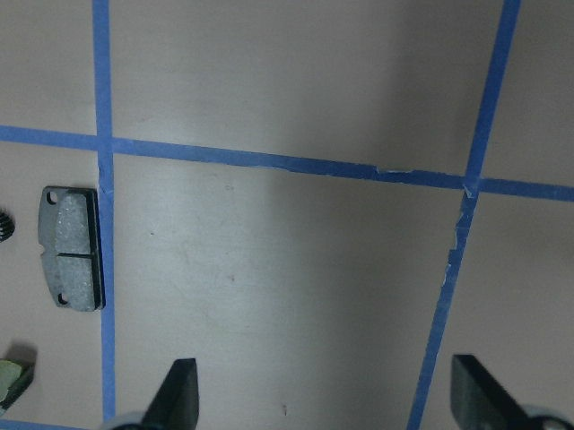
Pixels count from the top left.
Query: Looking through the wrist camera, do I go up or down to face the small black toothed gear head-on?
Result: Needs to go up.
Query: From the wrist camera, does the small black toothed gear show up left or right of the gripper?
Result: The small black toothed gear? left.
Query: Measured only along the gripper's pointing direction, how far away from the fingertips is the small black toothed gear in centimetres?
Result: About 12.6 centimeters along the axis.
